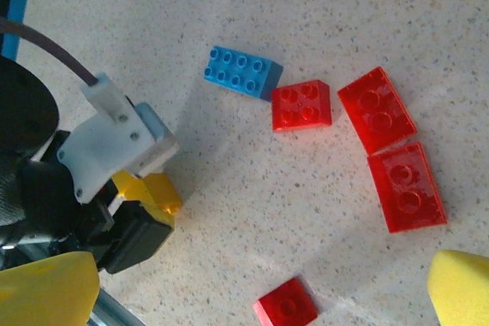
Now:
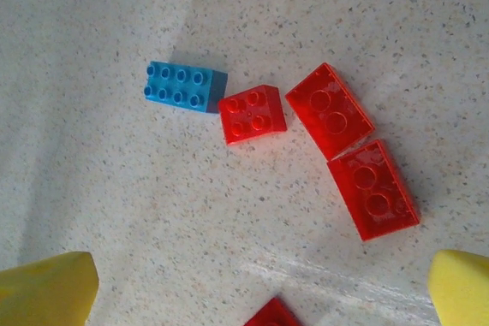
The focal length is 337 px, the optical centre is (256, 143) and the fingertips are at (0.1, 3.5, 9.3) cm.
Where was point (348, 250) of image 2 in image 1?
[372, 243]
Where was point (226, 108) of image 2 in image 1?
[279, 96]
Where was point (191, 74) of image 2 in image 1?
[251, 62]
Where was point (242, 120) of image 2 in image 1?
[292, 109]
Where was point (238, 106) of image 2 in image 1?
[290, 96]
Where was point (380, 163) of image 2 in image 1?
[417, 164]
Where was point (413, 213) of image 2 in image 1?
[442, 213]
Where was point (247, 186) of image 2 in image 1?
[284, 171]
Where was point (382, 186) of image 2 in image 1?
[416, 185]
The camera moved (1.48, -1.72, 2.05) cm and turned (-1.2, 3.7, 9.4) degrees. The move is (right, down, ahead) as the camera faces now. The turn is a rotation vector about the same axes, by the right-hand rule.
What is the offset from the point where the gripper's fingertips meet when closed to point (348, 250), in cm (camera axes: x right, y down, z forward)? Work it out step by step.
Match in image 1: (372, 243)
Lens distortion: small
Without the rotation = (372, 243) rotated by (1.2, -3.7, -9.4) degrees = (361, 215)
Parallax in y = 215 - 250 = -35 px
Pixels from centre = 215 - 143 = 72 px
Depth = (focal length · move down - pixels from centre · move ahead) / parallax = (337 · (-1.72) - 72 · 2.05) / (-35) = (-579.64 - 147.6) / (-35) = -727.24 / (-35) = 20.8 cm
Right of the camera = (x - centre x) · depth / focal length = (348 - 256) · 20.8 / 337 = 5.7 cm
Down from the camera = (y - centre y) · depth / focal length = (250 - 143) · 20.8 / 337 = 6.6 cm
From the fingertips = (right, down, depth) - fingertips = (5.7, 6.6, 20.8) - (0.1, 3.5, 9.3) = (5.6, 3.1, 11.5) cm
Would the fingertips close on that exact spot? no
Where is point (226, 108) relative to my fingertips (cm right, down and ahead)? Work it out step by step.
Match in image 1: (279, 96)
Lens distortion: small
Without the rotation = (279, 96) rotated by (1.2, -3.7, -9.4) degrees = (249, 88)
Parallax in x = 249 - 226 = 23 px
Pixels from centre = 249 - 256 = -7 px
Depth = (focal length · move right - pixels from centre · move ahead) / parallax = (337 · 1.48 - (-7) · 2.05) / 23 = (498.76 - (-14.35)) / 23 = 513.11 / 23 = 22.3 cm
Right of the camera = (x - centre x) · depth / focal length = (226 - 256) · 22.3 / 337 = -2.0 cm
Down from the camera = (y - centre y) · depth / focal length = (108 - 143) · 22.3 / 337 = -2.3 cm
From the fingertips = (right, down, depth) - fingertips = (-2.0, -2.3, 22.3) - (0.1, 3.5, 9.3) = (-2.1, -5.8, 13.0) cm
Would the fingertips close on that exact spot? no
